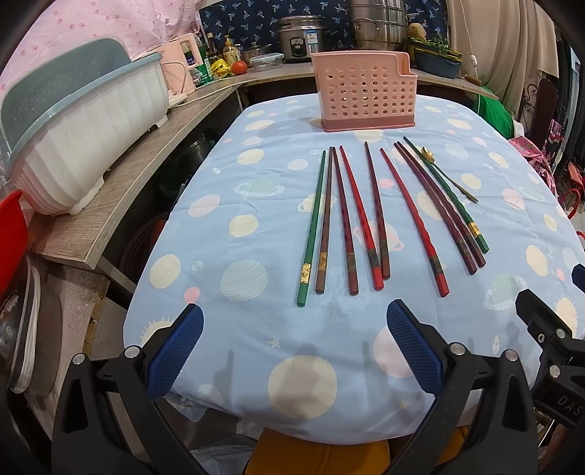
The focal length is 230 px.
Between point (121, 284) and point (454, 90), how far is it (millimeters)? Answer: Approx. 1257 mm
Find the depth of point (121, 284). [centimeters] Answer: Approx. 27.2 cm
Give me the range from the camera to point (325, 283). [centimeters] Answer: Approx. 19.4 cm
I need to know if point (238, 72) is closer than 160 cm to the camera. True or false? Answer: True
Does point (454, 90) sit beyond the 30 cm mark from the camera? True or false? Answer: True
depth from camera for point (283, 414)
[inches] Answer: Approx. 5.1 in
